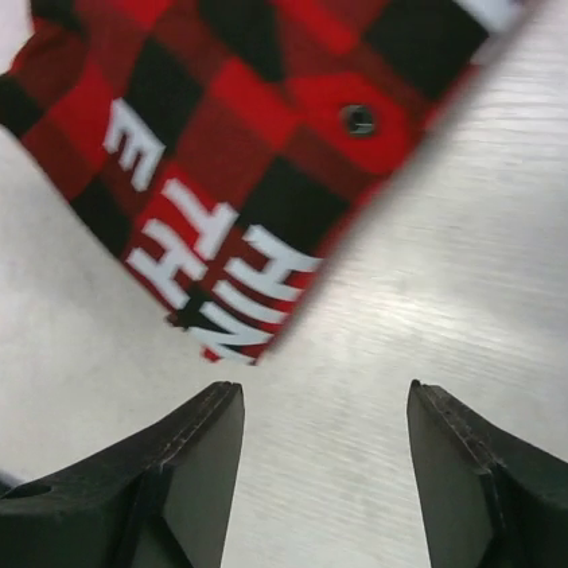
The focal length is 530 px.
Input: Need the left-right offset of the flannel at (216, 135) wrt the fingertips.
Output: Left 4.2 centimetres
Input: How much more must the gripper move forward for its fingers to be level with the flannel at (216, 135)?
Output: 11.5 centimetres
